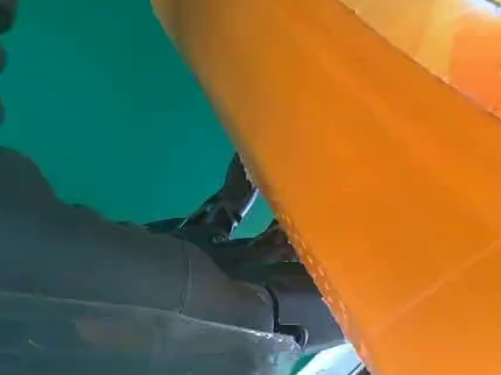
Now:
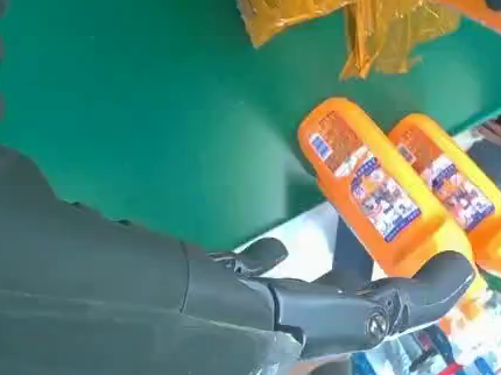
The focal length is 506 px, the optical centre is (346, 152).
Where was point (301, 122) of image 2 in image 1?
hidden
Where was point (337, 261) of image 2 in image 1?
out of view
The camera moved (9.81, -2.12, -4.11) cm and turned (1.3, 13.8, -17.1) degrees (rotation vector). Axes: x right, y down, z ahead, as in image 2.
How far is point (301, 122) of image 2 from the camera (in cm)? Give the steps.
Same point in image 1: hidden, so can't triangulate
Estimated depth ≈ 58.9 cm
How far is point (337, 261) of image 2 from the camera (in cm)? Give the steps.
Same point in image 1: out of view, so can't triangulate
Estimated depth ≈ 93.1 cm
